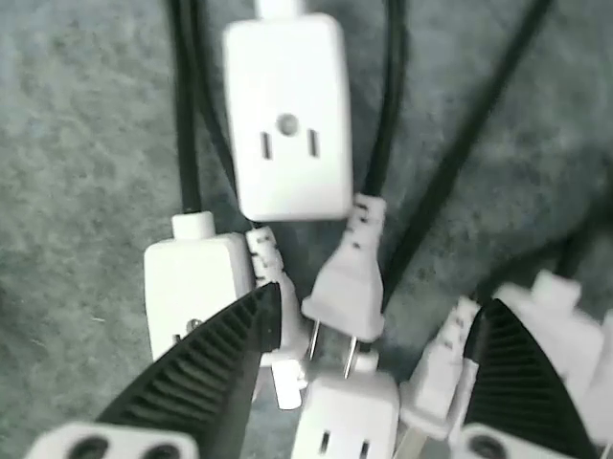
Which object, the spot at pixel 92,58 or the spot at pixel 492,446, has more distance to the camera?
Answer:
The spot at pixel 92,58
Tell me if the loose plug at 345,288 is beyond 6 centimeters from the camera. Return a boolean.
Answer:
True
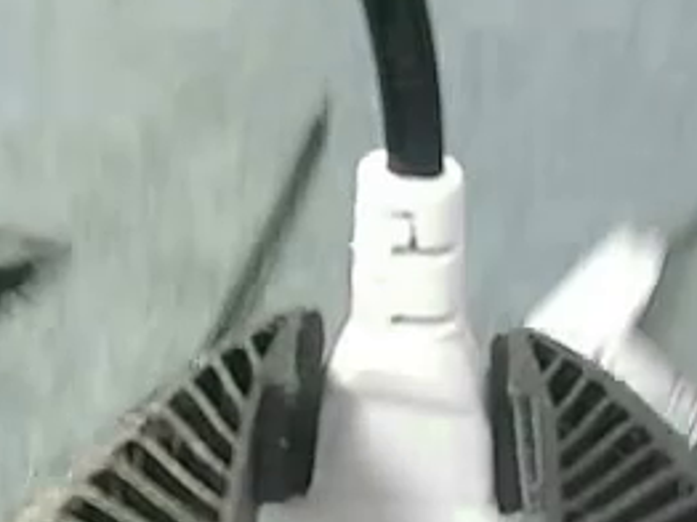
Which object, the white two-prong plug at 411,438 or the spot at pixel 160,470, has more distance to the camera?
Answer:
The white two-prong plug at 411,438
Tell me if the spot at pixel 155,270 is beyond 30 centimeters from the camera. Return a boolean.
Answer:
True
